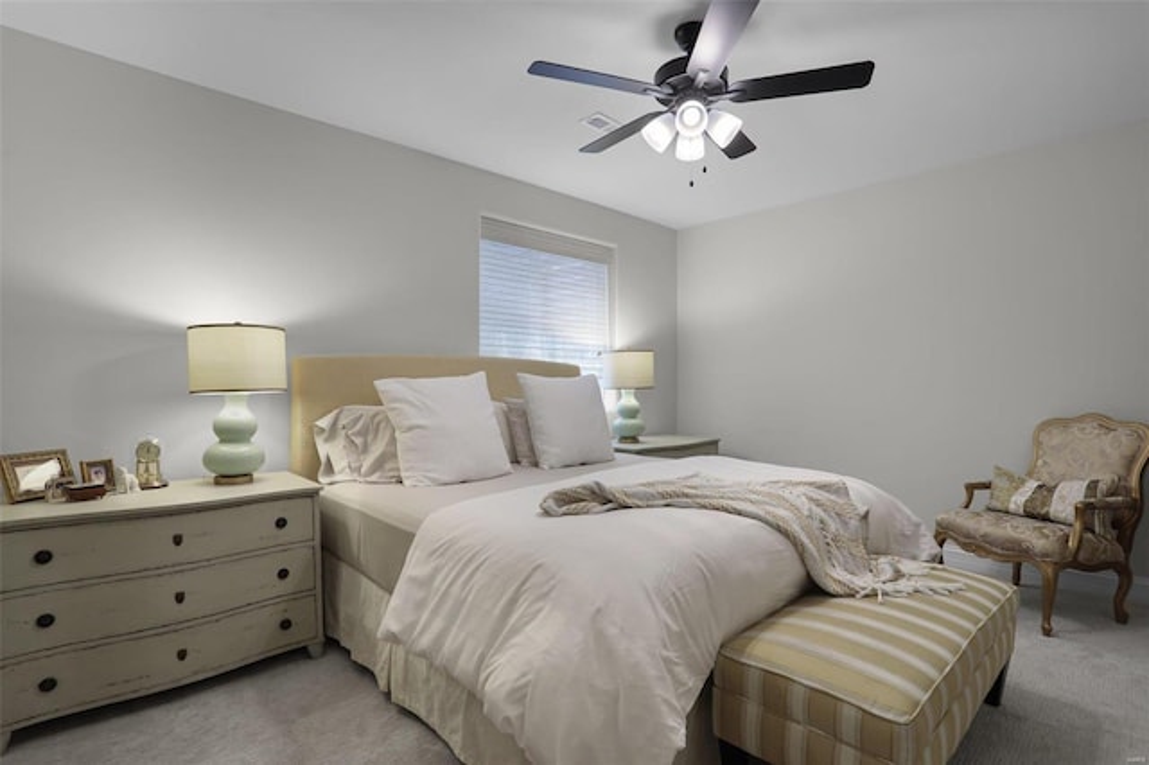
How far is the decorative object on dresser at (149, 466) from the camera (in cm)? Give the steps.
Opposite edges: (143, 438), (153, 489)
Physical size: about 20.8 cm
Apparent size = sqrt((153 - 143)^2 + (489 - 438)^2) = 52 px
Focal length: about 570 px
Depth = focal length * physical size / apparent size = 570 * 20.8 / 52 = 228.0 cm
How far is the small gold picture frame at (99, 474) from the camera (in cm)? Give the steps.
Opposite edges: (80, 474), (115, 474)
Physical size: about 13.5 cm
Apparent size = 115 - 80 = 35 px
Depth = focal length * physical size / apparent size = 570 * 13.5 / 35 = 219.9 cm
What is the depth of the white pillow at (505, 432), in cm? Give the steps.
Opposite edges: (499, 401), (513, 464)
Physical size: about 34.5 cm
Apparent size = sqrt((513 - 499)^2 + (464 - 401)^2) = 65 px
Depth = focal length * physical size / apparent size = 570 * 34.5 / 65 = 302.5 cm
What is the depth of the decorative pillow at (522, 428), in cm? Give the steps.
Opposite edges: (513, 398), (527, 466)
Physical size: about 37.5 cm
Apparent size = sqrt((527 - 513)^2 + (466 - 398)^2) = 69 px
Depth = focal length * physical size / apparent size = 570 * 37.5 / 69 = 309.8 cm
